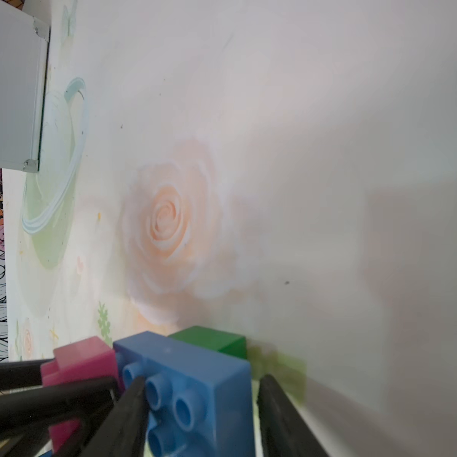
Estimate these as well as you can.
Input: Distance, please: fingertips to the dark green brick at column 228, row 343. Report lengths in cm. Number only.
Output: 2.2
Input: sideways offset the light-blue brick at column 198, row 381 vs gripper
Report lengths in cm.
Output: left by 0.2
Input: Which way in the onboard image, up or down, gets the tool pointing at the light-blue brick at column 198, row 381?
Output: up
